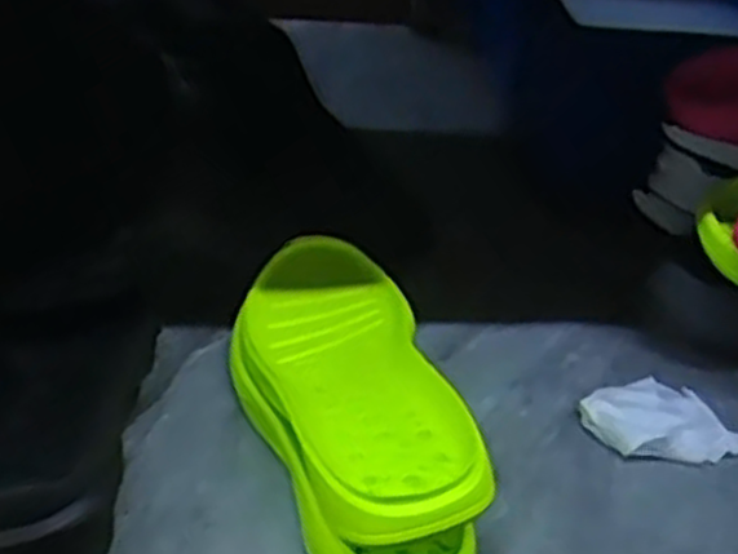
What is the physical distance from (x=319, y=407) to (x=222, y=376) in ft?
0.39

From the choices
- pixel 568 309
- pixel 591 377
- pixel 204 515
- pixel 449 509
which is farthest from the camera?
pixel 568 309

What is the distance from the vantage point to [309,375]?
0.61 m

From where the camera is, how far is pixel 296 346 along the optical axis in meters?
0.64

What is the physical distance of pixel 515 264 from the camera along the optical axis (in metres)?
0.96

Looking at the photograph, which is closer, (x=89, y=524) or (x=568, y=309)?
(x=89, y=524)

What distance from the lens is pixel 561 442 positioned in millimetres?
668

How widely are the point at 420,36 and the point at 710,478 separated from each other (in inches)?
26.62

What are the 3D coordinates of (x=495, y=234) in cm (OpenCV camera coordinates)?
(12.0, -4.0, 95.6)

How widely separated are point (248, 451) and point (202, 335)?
121 mm

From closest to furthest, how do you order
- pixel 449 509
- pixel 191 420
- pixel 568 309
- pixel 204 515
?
pixel 449 509 < pixel 204 515 < pixel 191 420 < pixel 568 309

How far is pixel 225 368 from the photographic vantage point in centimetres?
68.4

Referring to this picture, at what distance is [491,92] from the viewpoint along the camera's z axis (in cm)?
106.0

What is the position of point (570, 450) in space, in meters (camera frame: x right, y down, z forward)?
(0.132, 0.113, 0.663)

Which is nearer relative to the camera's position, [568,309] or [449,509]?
[449,509]

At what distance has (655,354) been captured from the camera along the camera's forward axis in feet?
2.43

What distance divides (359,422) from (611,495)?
0.596 ft

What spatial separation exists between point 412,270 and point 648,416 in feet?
1.00

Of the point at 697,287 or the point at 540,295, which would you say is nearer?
the point at 697,287

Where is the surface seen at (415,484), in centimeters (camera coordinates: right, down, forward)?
(2.4, 10.6, 51.5)

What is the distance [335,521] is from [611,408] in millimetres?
241

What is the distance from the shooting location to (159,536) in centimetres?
57.3

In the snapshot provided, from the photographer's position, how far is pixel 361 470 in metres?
0.53
